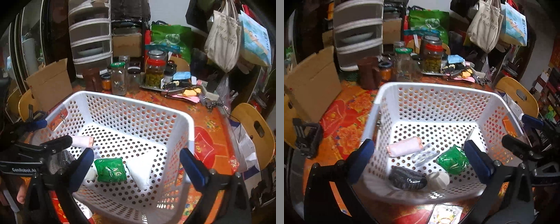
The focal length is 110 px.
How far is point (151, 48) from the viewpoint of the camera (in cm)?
77.4

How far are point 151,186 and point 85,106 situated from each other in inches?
10.87

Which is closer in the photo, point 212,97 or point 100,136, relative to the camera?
point 100,136

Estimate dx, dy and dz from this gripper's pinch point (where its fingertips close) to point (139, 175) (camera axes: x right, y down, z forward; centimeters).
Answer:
(0.4, 8.4, 7.1)

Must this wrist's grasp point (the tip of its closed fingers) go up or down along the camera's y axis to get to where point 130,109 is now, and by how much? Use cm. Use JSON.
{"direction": "up", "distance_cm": 5.8}

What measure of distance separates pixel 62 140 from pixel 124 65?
37.2 cm

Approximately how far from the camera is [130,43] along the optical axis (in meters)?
0.704

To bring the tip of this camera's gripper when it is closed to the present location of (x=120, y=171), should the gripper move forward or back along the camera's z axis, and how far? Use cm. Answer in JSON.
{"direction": "forward", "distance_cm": 8.1}

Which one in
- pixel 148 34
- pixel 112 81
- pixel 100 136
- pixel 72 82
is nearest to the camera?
pixel 100 136

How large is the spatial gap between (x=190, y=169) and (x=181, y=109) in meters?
0.361

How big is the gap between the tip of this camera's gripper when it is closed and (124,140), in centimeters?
16.5

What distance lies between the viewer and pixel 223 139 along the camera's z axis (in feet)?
0.960

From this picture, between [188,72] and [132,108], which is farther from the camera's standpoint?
[188,72]

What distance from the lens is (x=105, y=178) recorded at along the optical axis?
19.7 cm

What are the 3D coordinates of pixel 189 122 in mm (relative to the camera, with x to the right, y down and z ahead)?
(99, 8, 182)

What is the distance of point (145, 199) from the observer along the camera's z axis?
0.177m

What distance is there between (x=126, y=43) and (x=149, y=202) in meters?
0.958

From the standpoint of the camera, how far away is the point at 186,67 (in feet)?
2.394

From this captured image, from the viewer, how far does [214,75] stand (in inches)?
23.94

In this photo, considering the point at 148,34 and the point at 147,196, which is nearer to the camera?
the point at 147,196

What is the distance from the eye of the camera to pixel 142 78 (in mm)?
556

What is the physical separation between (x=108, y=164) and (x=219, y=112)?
0.522 m

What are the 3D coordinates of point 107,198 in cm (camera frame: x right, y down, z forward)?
(-6.3, 16.8, 16.9)

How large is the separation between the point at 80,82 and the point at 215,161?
737 mm

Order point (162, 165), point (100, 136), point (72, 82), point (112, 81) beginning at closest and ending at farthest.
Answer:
point (162, 165) → point (100, 136) → point (112, 81) → point (72, 82)

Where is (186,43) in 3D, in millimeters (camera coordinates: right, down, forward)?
(429, -650, 675)

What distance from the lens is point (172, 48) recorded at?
706 mm
